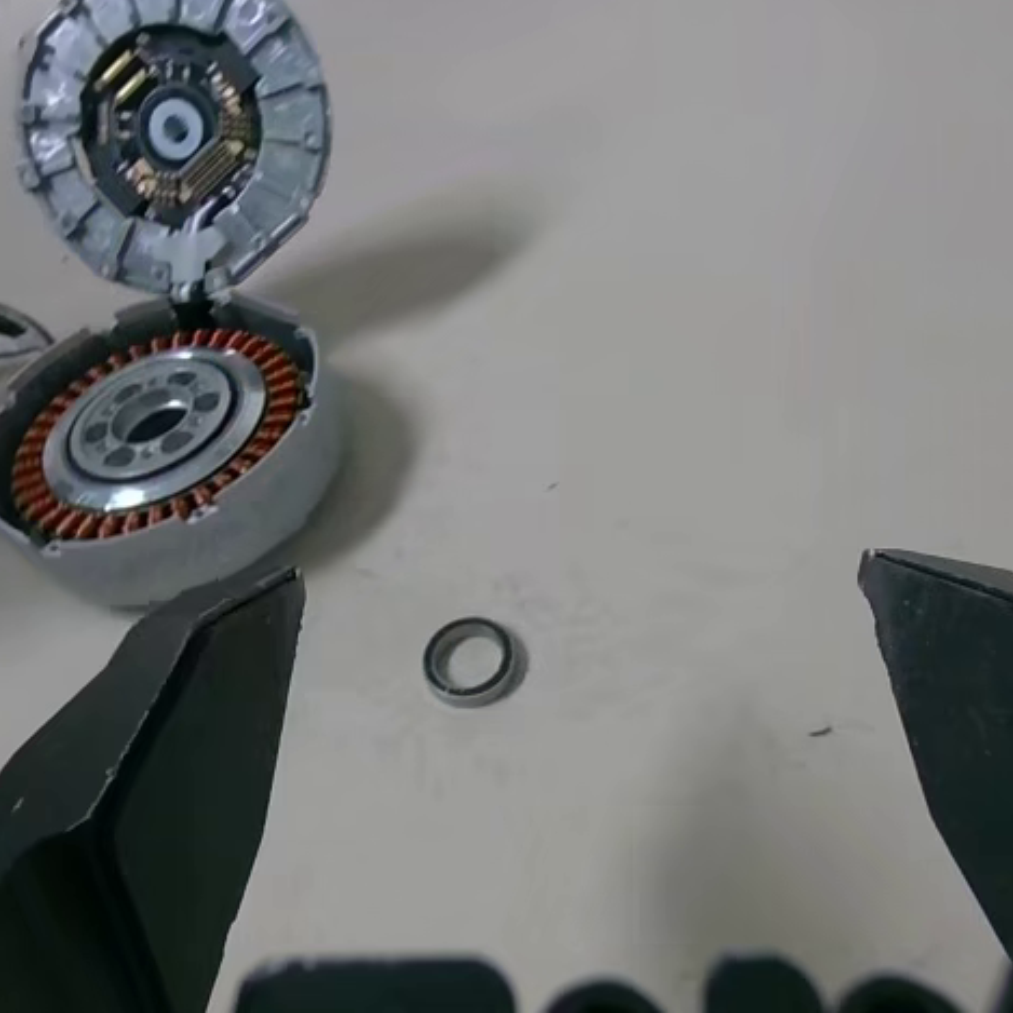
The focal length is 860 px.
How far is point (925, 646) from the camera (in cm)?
8.9
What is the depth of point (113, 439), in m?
0.220
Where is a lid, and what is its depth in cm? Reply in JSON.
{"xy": [176, 117], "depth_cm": 24.6}
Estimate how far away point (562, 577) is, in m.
0.195
